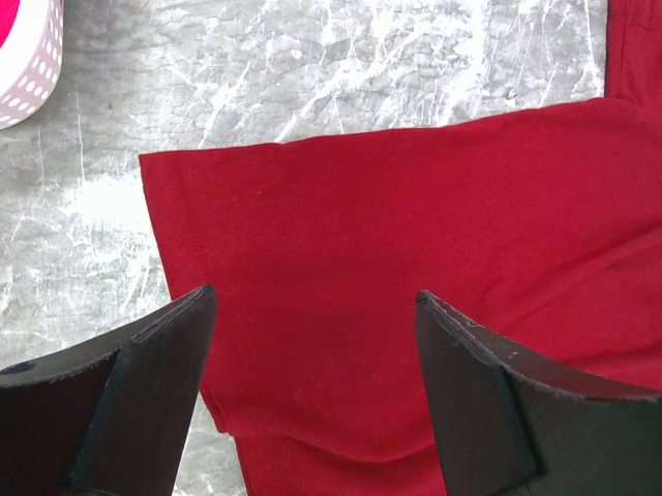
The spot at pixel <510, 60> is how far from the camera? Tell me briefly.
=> It's roughly 32.5 centimeters from the lens.
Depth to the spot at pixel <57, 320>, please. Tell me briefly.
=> Estimated at 25.0 centimeters.
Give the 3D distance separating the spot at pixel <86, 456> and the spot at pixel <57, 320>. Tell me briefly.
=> approx 21.8 centimeters
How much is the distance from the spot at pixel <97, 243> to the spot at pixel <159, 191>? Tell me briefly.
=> That's roughly 5.0 centimeters.
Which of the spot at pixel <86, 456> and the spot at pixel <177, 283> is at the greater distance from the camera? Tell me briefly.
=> I think the spot at pixel <177, 283>.
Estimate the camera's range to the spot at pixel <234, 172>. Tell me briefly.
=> Somewhere near 27.3 centimeters.
